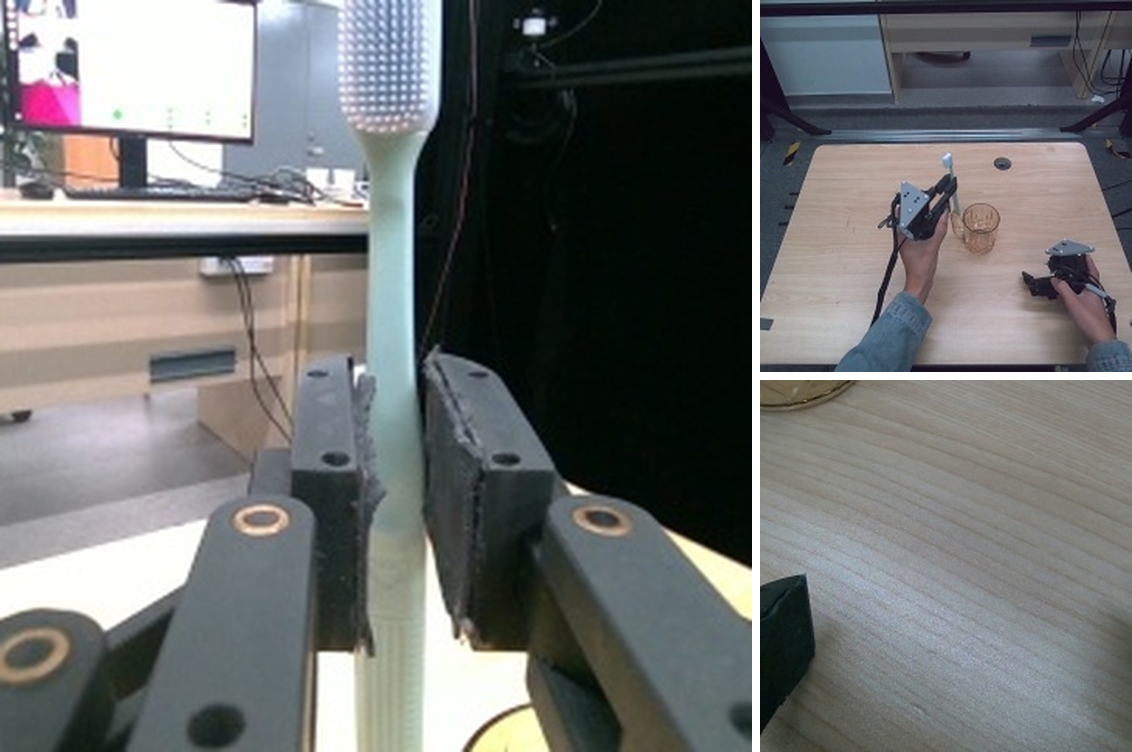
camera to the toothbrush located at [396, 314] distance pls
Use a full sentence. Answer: The z-distance from the camera to the toothbrush located at [396, 314] is 10.5 centimeters.
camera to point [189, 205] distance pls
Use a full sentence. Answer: The z-distance from the camera to point [189, 205] is 150.7 centimeters.
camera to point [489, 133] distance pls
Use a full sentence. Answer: The z-distance from the camera to point [489, 133] is 147.0 centimeters.
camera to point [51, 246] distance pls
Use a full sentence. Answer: The z-distance from the camera to point [51, 246] is 105.5 centimeters.
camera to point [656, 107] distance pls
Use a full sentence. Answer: The z-distance from the camera to point [656, 107] is 127.5 centimeters.
